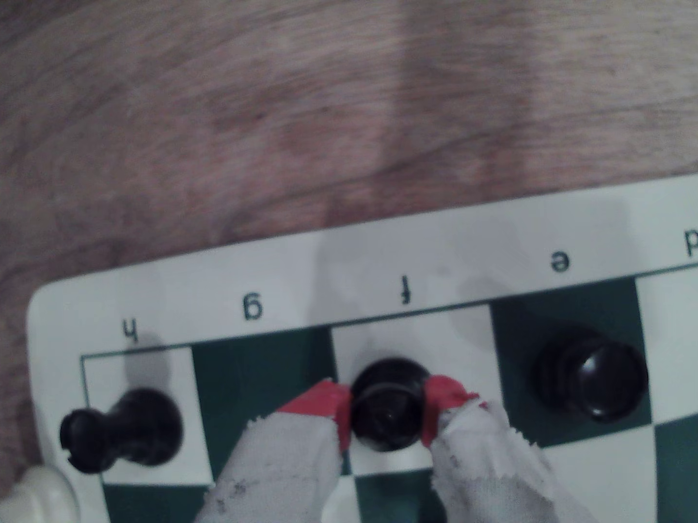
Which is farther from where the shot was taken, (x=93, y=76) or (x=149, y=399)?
(x=93, y=76)

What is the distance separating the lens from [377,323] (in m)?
0.142

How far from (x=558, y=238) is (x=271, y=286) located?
71 millimetres

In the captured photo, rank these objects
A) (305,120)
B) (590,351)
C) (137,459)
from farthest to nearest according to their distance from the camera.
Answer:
(305,120)
(137,459)
(590,351)

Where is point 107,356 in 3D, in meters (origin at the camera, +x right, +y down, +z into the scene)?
(-0.068, 0.026, 0.154)

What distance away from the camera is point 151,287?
15.4cm

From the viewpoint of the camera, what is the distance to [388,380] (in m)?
0.125

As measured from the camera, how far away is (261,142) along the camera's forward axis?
154 mm

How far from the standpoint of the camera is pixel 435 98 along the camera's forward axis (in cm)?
14.7

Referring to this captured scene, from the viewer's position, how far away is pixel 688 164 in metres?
0.132

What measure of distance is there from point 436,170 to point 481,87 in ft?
0.083

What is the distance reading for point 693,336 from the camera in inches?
4.94

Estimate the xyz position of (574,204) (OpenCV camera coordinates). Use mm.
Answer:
(54, -14, 136)

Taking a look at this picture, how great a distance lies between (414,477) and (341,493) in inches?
0.72

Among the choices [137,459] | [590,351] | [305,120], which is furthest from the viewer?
[305,120]

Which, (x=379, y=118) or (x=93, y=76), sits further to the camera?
(x=93, y=76)

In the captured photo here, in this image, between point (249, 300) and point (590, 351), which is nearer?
point (590, 351)

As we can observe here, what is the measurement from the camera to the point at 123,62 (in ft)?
0.551

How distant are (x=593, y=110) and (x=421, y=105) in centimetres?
4.5

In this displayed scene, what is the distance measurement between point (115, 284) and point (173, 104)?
54 mm

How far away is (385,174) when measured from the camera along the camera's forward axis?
0.481 feet

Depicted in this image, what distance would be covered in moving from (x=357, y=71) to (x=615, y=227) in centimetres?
7.8

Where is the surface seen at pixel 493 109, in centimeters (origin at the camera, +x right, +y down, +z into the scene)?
(3.6, -3.9, 14.4)
